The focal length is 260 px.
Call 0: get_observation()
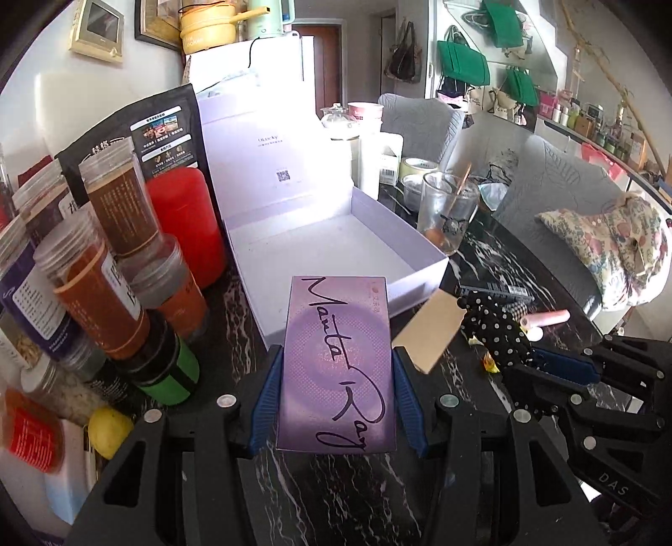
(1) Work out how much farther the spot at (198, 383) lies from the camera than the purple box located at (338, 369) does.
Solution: 4.8 inches
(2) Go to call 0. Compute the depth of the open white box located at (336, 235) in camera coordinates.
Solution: 15.7 inches
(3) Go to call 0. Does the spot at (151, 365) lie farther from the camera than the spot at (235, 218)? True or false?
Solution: false
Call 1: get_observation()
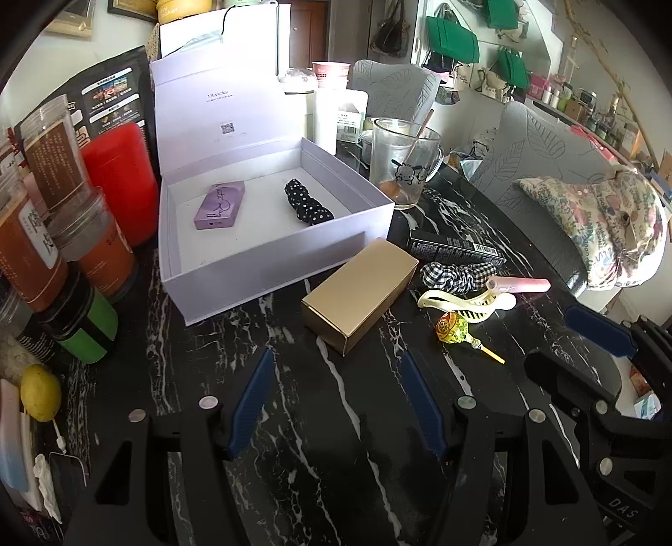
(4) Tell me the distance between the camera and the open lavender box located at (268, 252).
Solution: 7.9 inches
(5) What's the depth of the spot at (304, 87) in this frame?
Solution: 13.9 inches
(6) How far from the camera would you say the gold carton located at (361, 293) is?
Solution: 7.5 inches
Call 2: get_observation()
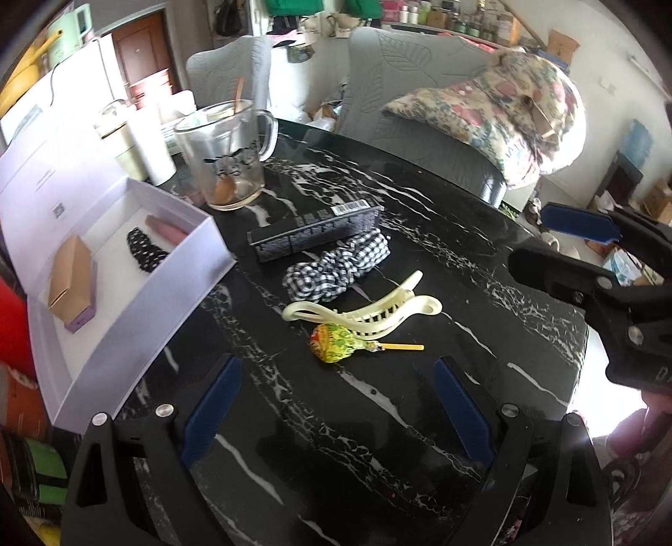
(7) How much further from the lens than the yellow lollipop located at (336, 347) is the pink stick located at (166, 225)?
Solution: 3.1 inches
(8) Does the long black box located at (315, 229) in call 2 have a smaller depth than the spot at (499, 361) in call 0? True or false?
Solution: false
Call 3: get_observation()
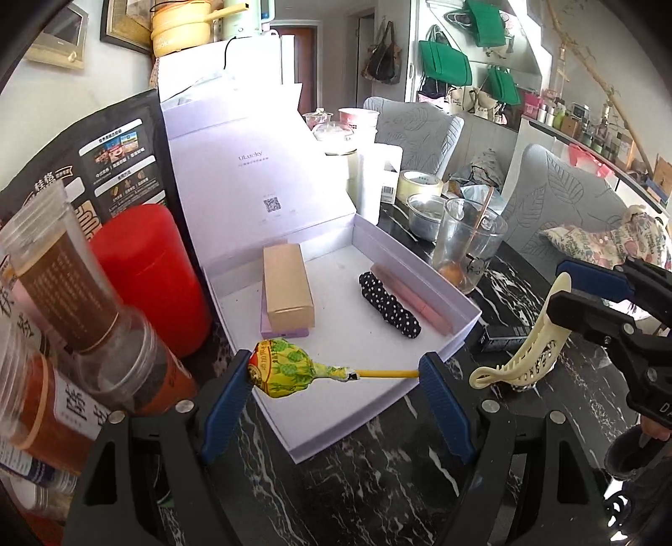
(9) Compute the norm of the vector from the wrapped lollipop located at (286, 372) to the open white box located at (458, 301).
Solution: 8.7 inches
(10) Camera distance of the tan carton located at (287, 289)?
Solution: 9.8 inches
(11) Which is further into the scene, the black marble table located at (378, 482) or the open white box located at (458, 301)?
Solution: the open white box
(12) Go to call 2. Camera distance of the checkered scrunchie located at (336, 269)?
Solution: 7.4 inches
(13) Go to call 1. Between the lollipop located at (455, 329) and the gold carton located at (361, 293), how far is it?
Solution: 3.3 inches
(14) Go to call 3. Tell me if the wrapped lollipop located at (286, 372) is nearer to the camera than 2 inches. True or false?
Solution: false
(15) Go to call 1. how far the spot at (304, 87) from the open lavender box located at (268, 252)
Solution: 13.9 inches
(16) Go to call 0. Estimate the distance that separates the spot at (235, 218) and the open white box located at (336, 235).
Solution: 6.2 inches
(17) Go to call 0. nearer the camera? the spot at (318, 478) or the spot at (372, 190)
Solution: the spot at (318, 478)
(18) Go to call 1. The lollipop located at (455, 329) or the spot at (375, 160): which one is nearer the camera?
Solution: the lollipop located at (455, 329)
